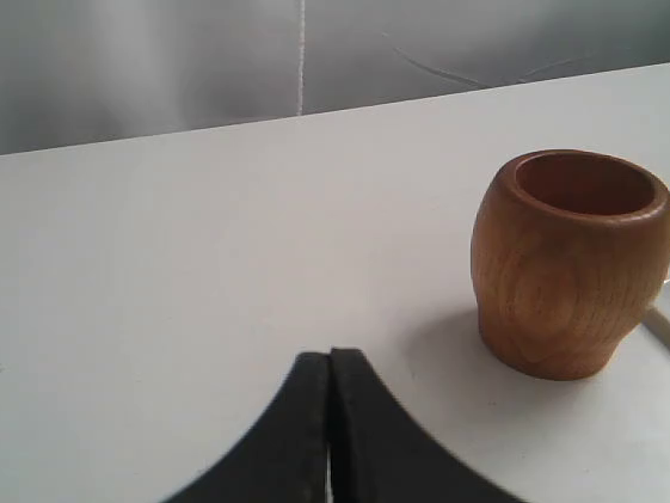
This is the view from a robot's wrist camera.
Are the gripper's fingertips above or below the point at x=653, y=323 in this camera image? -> below
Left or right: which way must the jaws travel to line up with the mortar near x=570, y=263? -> right
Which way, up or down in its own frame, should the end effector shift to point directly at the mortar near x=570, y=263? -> down
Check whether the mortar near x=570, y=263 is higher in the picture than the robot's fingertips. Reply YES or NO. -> YES
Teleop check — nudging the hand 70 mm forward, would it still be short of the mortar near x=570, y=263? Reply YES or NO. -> YES
